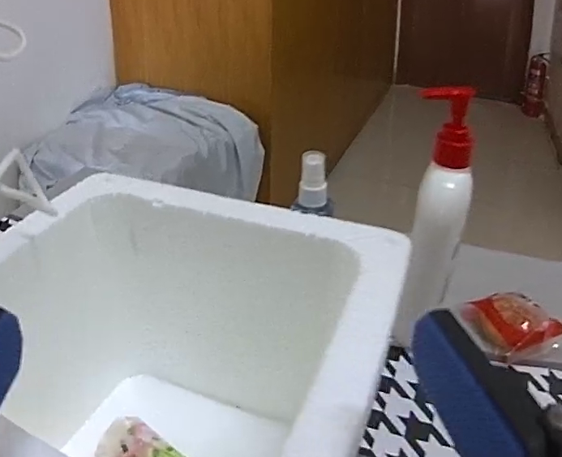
Q: Which lies at the greater depth: the spot at (212, 45) or the spot at (491, 147)?
A: The spot at (491, 147).
Q: For the spot at (259, 62) and the spot at (182, 236), whose distance to the camera is larger?
A: The spot at (259, 62).
Q: Q: distance between the spot at (85, 416) and the spot at (249, 267) (centimeters)?
A: Around 14.9 centimetres.
Q: Is the spot at (91, 226) more distant from the camera than 40 centimetres? Answer yes or no.
A: No.
Q: Report the point-to-point distance between the spot at (91, 226) and the spot at (212, 45). (Unit: centimeters)
A: Around 129.8 centimetres.
Q: What depth would a depth sensor at the camera report for the spot at (85, 416) (centimeters)?
A: Around 28.1 centimetres.
